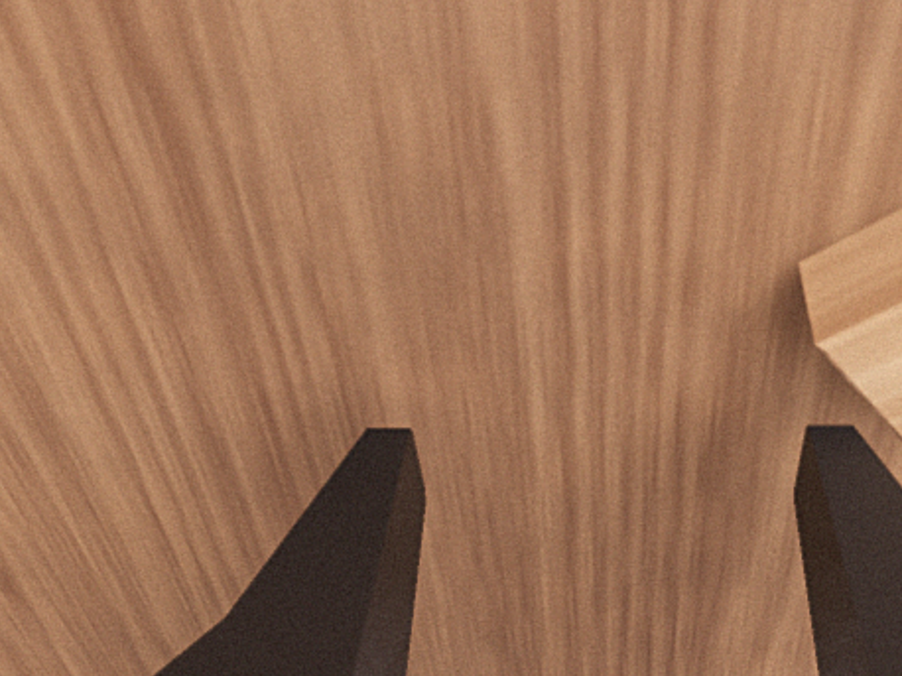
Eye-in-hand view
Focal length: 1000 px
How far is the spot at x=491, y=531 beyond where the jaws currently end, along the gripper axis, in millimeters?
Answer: 15 millimeters
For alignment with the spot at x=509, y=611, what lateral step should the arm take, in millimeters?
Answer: left 16 millimeters
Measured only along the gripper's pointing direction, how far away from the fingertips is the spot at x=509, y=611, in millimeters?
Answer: 14 millimeters
